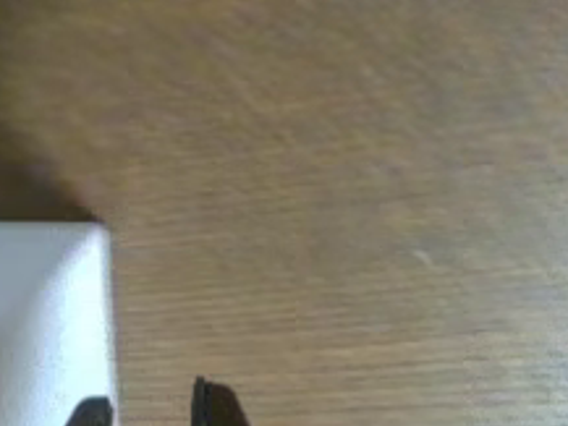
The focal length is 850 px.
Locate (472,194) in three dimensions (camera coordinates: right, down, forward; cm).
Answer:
(3.2, -0.4, 15.8)

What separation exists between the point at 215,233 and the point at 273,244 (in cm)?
1.1

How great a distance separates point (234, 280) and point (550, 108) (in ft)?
0.208

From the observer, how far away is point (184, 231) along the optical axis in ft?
0.536

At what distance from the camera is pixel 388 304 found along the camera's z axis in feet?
0.539

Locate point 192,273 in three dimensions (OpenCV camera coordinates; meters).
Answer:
(-0.018, 0.012, 0.165)

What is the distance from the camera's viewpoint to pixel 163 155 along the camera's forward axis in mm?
160

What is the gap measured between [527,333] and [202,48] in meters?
0.077

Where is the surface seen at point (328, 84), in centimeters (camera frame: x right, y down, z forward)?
(0.7, -2.3, 15.5)

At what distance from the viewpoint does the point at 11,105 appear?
0.159 m

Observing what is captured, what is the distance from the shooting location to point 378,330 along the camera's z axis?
0.544 feet

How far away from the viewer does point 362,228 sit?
0.161 metres

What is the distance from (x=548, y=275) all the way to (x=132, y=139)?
0.255ft

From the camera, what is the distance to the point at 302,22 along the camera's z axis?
15.2 centimetres

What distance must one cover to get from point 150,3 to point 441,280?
0.073m

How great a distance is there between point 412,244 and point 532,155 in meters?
0.026

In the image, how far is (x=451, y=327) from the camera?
0.541 ft

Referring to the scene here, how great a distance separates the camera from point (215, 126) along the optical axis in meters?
0.158
